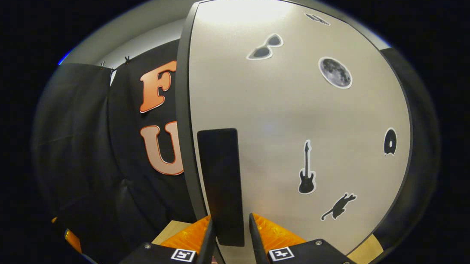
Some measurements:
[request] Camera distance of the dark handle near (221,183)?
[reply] 11.2 centimeters
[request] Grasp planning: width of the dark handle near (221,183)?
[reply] 3.1 centimeters
